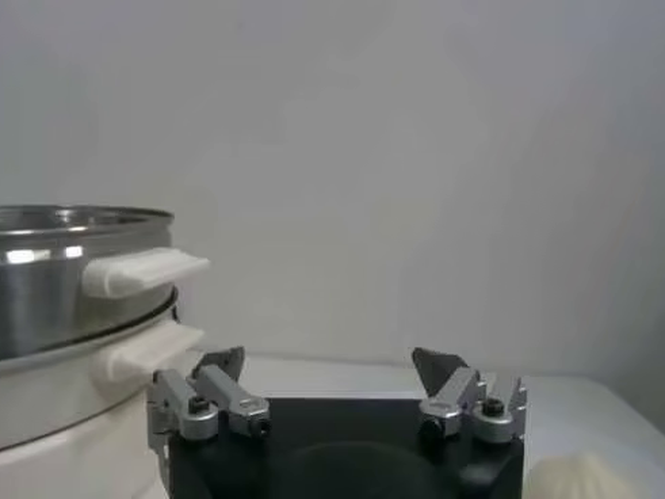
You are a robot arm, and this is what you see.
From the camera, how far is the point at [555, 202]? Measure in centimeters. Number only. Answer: 58.2
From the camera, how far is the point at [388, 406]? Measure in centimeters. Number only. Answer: 16.3
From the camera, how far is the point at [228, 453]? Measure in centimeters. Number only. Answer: 13.2
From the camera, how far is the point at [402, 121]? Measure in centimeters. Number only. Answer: 57.3
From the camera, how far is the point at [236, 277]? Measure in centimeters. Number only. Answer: 63.2
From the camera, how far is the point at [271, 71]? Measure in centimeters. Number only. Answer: 58.0
